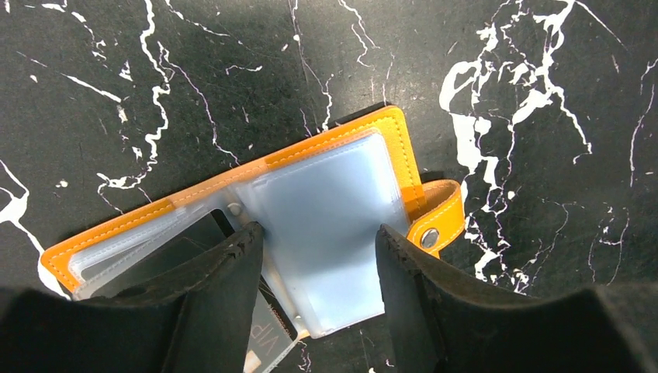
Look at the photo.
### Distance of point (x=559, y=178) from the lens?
Somewhere near 6.6 inches.

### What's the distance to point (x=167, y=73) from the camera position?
4.7 inches.

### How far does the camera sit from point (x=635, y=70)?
5.8 inches, roughly.

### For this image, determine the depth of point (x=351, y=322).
It's roughly 6.8 inches from the lens.

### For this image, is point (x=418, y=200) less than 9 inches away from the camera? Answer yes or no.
Yes.

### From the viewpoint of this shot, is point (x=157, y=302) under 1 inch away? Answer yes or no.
No.

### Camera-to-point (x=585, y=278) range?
Looks like 8.1 inches.

